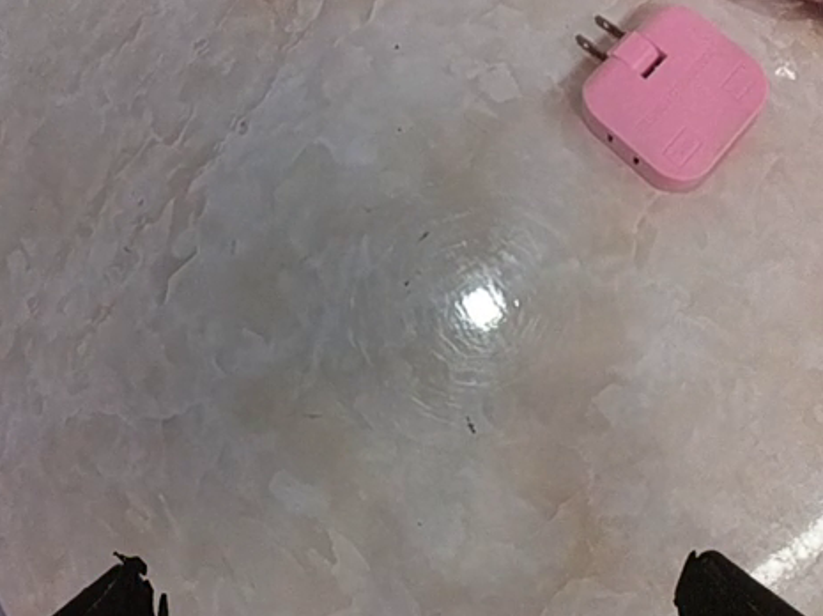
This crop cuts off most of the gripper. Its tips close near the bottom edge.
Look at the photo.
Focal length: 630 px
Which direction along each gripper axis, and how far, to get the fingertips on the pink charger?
Right by 9.8 centimeters, up by 6.0 centimeters and forward by 15.5 centimeters
